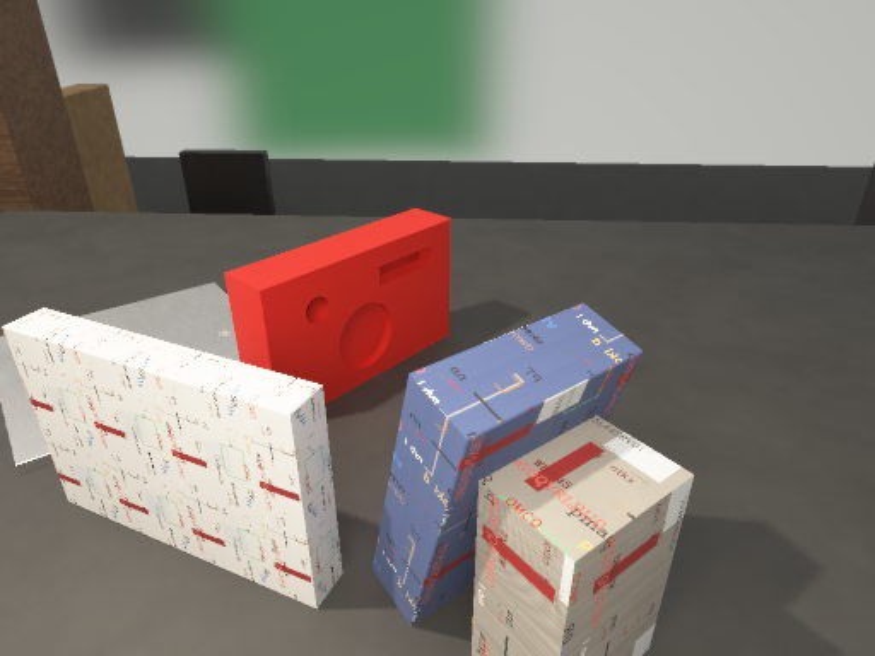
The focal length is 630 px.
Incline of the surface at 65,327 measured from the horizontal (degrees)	0 degrees
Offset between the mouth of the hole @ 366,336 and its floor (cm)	0.7 cm
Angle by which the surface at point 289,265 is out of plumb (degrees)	90 degrees
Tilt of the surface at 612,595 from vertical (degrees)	0 degrees
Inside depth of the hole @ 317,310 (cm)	1.9 cm
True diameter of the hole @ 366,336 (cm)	5.2 cm
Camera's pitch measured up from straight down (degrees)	61 degrees
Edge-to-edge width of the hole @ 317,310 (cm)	1.9 cm
